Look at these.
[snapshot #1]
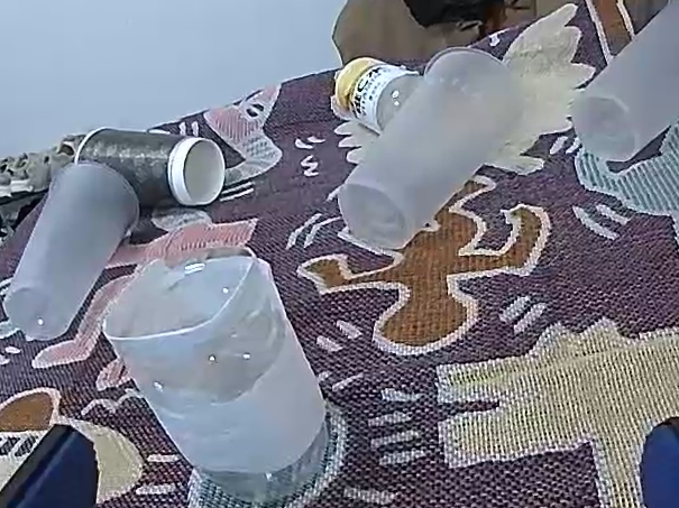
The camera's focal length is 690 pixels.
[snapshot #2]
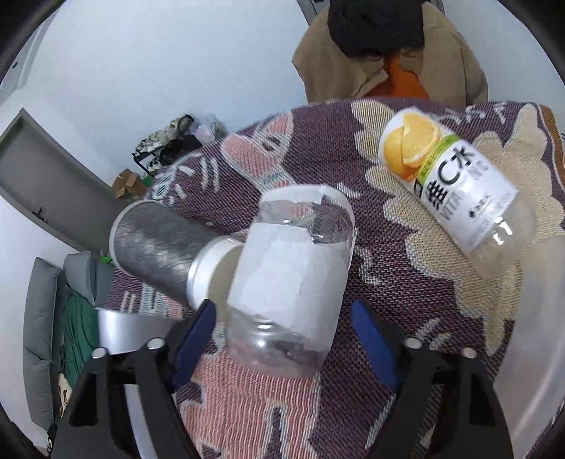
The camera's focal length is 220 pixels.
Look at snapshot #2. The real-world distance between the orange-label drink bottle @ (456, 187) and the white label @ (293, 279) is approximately 112 millimeters.
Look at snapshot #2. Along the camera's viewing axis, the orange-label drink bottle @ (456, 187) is 97 millimeters out.
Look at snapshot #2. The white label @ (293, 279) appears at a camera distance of 102 millimeters.
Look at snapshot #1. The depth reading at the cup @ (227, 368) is 252 millimeters.
